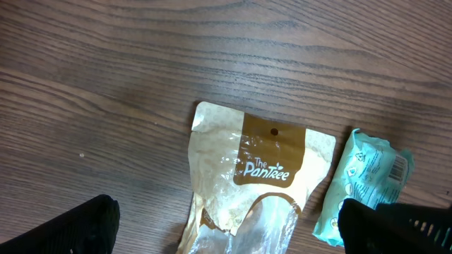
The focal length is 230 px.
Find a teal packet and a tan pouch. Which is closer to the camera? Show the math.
Teal packet: at (376, 168), depth ≈ 23.4 cm
Tan pouch: at (259, 159), depth ≈ 20.7 cm
Comparison: 20.7 < 23.4
Closer: tan pouch
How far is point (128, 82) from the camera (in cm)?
20.8
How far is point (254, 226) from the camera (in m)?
0.229
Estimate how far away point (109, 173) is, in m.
0.224
